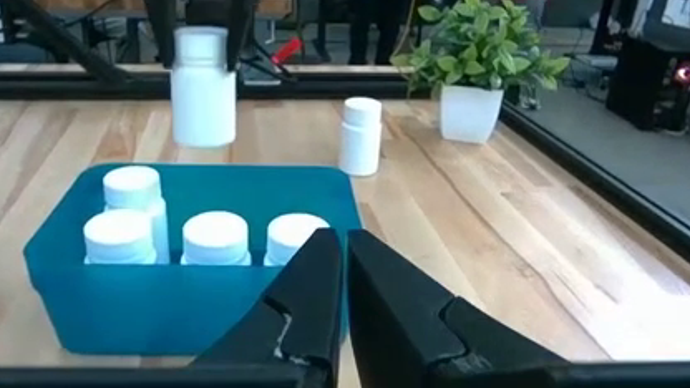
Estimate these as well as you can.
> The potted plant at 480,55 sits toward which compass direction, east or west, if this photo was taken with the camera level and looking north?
East
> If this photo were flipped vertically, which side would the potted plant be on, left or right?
Right
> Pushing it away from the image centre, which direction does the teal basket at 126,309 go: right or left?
Left
